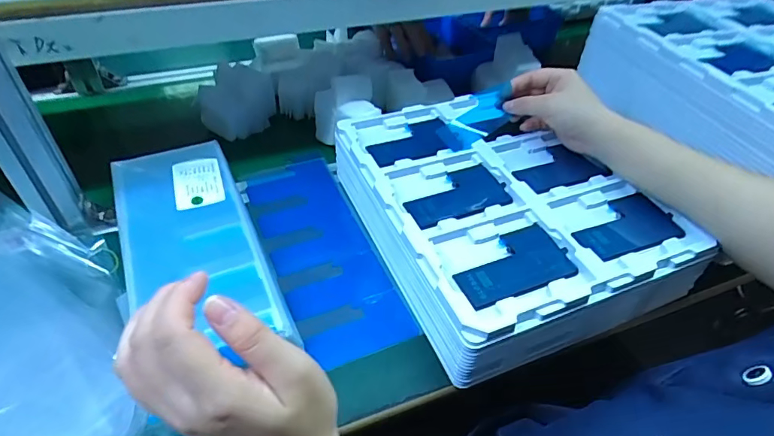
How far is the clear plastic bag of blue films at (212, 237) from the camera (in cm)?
48.4
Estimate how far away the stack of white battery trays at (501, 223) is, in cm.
51.0
